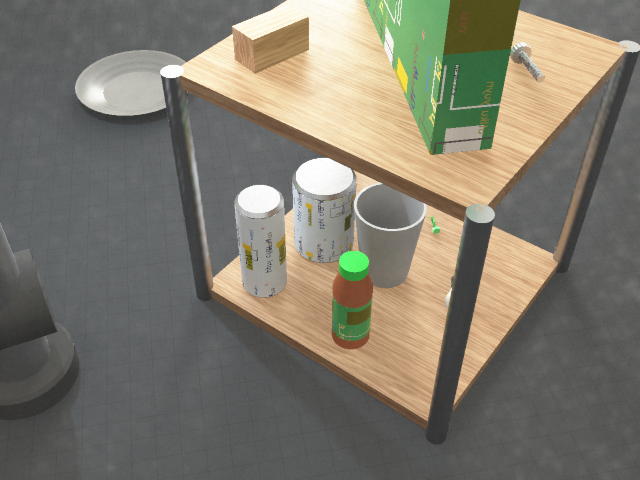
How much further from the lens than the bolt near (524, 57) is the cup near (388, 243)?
~14.3cm.
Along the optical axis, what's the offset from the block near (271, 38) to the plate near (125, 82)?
~54.5cm.
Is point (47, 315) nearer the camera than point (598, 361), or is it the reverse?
Point (47, 315).
